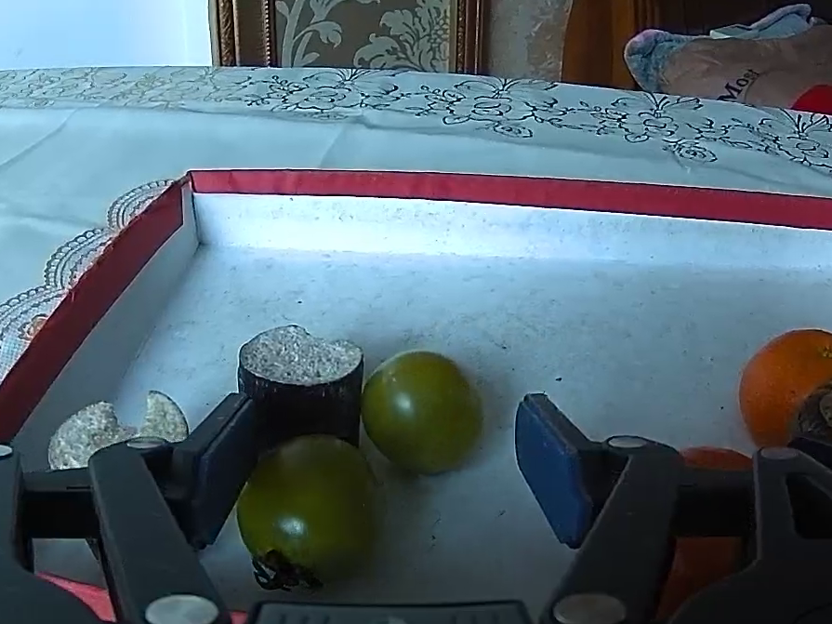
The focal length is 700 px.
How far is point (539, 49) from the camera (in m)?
1.14
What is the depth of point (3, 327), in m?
0.24
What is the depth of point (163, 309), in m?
0.25
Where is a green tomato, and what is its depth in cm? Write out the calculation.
Position in the image: (423, 409)
Edges: (378, 368), (466, 456)
Size in pixels = sqrt((466 - 378)**2 + (456 - 368)**2) = 124 px
Physical size ~ 3.3 cm
Distance = focal length * physical size / size in pixels = 700 * 3.3 / 124 = 18.6 cm
